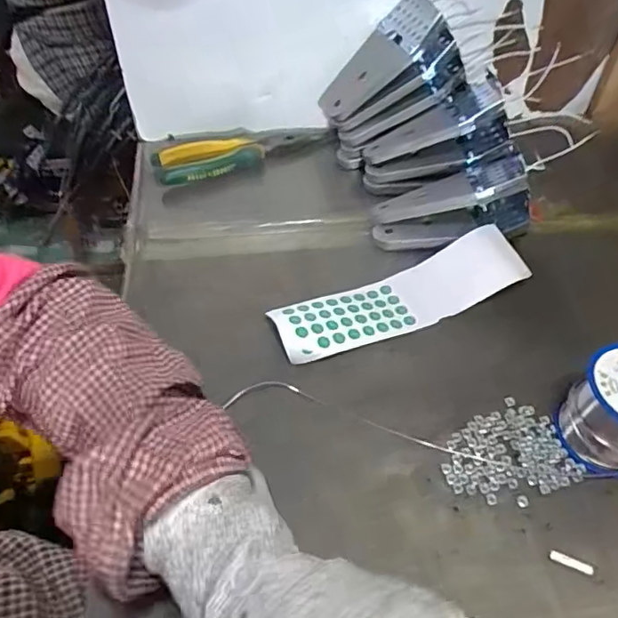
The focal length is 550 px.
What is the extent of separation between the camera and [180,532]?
24.2 cm

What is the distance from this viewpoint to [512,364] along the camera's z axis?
418 mm

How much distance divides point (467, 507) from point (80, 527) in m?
0.229

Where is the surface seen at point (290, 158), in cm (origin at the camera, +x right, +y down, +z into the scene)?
(-2.0, -16.3, 58.9)

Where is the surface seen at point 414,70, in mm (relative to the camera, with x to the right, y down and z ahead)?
(102, -229, 518)

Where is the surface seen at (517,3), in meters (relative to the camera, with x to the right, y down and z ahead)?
(0.215, -0.315, 0.553)

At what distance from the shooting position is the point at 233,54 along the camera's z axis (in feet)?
1.777

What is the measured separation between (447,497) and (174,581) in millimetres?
187

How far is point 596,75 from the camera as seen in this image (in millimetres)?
628

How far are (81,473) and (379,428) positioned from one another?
20.6 centimetres

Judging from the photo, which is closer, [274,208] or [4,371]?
[4,371]

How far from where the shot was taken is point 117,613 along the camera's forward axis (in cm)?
30.6

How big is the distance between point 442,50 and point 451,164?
0.109 metres

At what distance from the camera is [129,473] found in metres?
0.247

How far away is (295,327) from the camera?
1.377 ft

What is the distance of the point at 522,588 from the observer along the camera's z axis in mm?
321

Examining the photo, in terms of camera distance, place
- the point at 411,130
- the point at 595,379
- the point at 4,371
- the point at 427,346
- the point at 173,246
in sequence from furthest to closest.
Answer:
1. the point at 411,130
2. the point at 173,246
3. the point at 427,346
4. the point at 595,379
5. the point at 4,371

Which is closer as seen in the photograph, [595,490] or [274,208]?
[595,490]

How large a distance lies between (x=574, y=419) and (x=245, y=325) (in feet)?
0.842

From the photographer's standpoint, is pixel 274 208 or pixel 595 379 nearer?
pixel 595 379

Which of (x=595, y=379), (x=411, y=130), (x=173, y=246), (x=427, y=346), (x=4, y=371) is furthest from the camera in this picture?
(x=411, y=130)

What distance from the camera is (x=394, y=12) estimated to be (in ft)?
1.755

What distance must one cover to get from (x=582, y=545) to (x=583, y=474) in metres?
0.048
